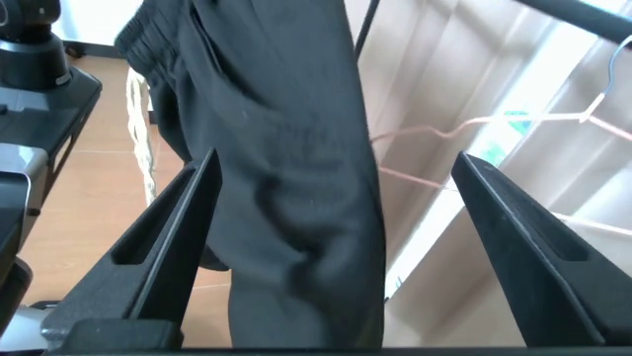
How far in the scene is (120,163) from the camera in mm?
1467

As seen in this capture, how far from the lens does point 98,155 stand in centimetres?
146.1

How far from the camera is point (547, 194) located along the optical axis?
60.4 centimetres

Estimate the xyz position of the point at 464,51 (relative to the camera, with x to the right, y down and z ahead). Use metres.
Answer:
(0.354, -0.298, 0.747)

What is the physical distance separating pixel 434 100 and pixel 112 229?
1.229 metres

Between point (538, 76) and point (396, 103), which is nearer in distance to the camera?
point (538, 76)

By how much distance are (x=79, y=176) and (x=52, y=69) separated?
1.093 m

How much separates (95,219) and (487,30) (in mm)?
1429

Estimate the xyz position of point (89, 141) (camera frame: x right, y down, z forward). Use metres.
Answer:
(-1.069, -0.176, 1.504)

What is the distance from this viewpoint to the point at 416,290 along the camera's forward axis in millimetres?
898

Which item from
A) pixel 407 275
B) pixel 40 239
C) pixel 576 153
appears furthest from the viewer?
pixel 40 239

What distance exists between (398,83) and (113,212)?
1.192 m

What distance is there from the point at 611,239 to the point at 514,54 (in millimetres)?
378

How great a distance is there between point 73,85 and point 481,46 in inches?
31.71

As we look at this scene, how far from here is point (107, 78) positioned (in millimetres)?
1915

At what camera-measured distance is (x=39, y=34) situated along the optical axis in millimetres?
435

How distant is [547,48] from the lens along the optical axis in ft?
1.879

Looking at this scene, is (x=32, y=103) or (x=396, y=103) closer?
(x=32, y=103)

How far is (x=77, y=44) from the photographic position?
2011 mm

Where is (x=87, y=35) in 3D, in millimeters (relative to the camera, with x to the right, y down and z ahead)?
(-1466, -929, 2038)

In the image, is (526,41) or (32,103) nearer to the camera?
(32,103)

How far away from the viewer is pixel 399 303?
38.07 inches

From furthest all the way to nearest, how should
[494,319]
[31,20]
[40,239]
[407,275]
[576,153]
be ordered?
[40,239]
[407,275]
[494,319]
[576,153]
[31,20]
